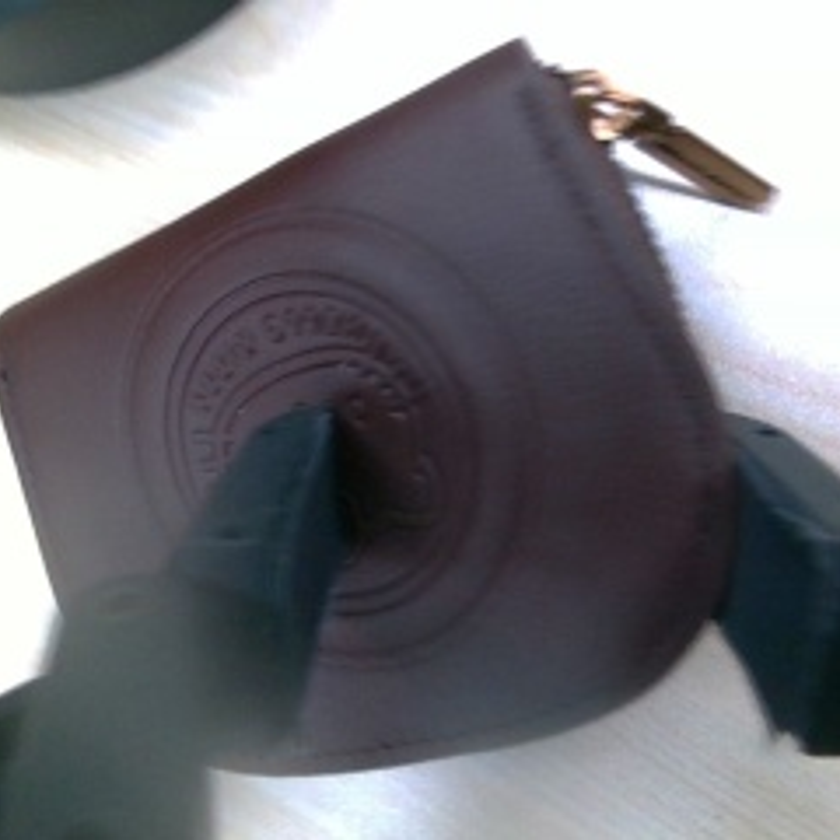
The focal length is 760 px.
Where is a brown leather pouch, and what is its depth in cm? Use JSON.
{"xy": [421, 288], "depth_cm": 10.0}
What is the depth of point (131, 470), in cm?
11.3
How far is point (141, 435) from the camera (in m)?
0.112
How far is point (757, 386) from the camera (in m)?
0.119
